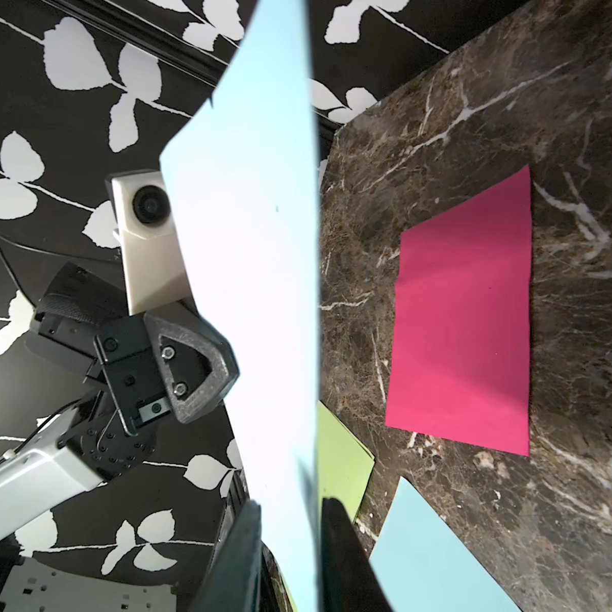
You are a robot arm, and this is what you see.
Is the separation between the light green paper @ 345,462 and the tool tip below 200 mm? No.
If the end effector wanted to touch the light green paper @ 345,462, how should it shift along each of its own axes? Right by 67 mm; down by 245 mm; forward by 233 mm.
